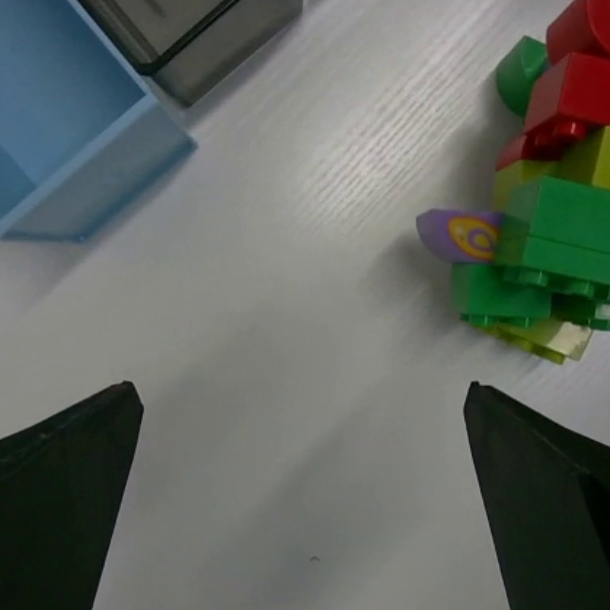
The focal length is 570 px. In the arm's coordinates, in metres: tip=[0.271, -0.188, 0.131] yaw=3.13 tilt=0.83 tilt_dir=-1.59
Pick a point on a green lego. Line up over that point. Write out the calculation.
Green lego: at (486, 300)
Where the gripper would land: (308, 352)
Gap right in the picture ≈ 0.068 m
Gap up in the picture ≈ 0.024 m
Picture right, in the arm's axes = (cos(yaw), sin(yaw)) = (cos(3.13), sin(3.13)) = (-1.000, 0.012)
Picture up, in the arm's axes = (-sin(yaw), cos(yaw)) = (-0.012, -1.000)
Move = gap right * picture right + gap up * picture up = 0.068 * (-1.000, 0.012) + 0.024 * (-0.012, -1.000) = (-0.068, -0.023) m
New position = tip + move = (0.271, -0.188) + (-0.068, -0.023) = (0.203, -0.211) m
Distance to move = sqrt((-0.068)^2 + (-0.023)^2) = 0.072 m
Lined up already (within 0.02 m)? 0.072 >= 0.02, so no
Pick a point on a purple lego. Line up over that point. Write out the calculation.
Purple lego: at (457, 236)
Where the gripper would land: (308, 352)
Gap right in the picture ≈ 0.056 m
Gap up in the picture ≈ 0.047 m
Picture right, in the arm's axes = (cos(yaw), sin(yaw)) = (cos(3.13), sin(3.13)) = (-1.000, 0.012)
Picture up, in the arm's axes = (-sin(yaw), cos(yaw)) = (-0.012, -1.000)
Move = gap right * picture right + gap up * picture up = 0.056 * (-1.000, 0.012) + 0.047 * (-0.012, -1.000) = (-0.057, -0.046) m
New position = tip + move = (0.271, -0.188) + (-0.057, -0.046) = (0.214, -0.234) m
Distance to move = sqrt((-0.057)^2 + (-0.046)^2) = 0.073 m
Lined up already (within 0.02 m)? 0.073 >= 0.02, so no
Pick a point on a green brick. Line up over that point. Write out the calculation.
Green brick: at (558, 210)
Where the gripper would land: (308, 352)
Gap right in the picture ≈ 0.080 m
Gap up in the picture ≈ 0.052 m
Picture right, in the arm's axes = (cos(yaw), sin(yaw)) = (cos(3.13), sin(3.13)) = (-1.000, 0.012)
Picture up, in the arm's axes = (-sin(yaw), cos(yaw)) = (-0.012, -1.000)
Move = gap right * picture right + gap up * picture up = 0.080 * (-1.000, 0.012) + 0.052 * (-0.012, -1.000) = (-0.081, -0.051) m
New position = tip + move = (0.271, -0.188) + (-0.081, -0.051) = (0.190, -0.239) m
Distance to move = sqrt((-0.081)^2 + (-0.051)^2) = 0.096 m
Lined up already (within 0.02 m)? 0.096 >= 0.02, so no
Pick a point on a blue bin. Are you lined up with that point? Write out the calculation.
Blue bin: at (5, 76)
Where the gripper would land: (308, 352)
Gap right in the picture ≈ -0.134 m
Gap up in the picture ≈ 0.126 m
Picture right, in the arm's axes = (cos(yaw), sin(yaw)) = (cos(3.13), sin(3.13)) = (-1.000, 0.012)
Picture up, in the arm's axes = (-sin(yaw), cos(yaw)) = (-0.012, -1.000)
Move = gap right * picture right + gap up * picture up = -0.134 * (-1.000, 0.012) + 0.126 * (-0.012, -1.000) = (0.132, -0.128) m
New position = tip + move = (0.271, -0.188) + (0.132, -0.128) = (0.403, -0.316) m
Distance to move = sqrt(0.132^2 + (-0.128)^2) = 0.184 m
Lined up (within 0.02 m)? 0.184 >= 0.02, so no
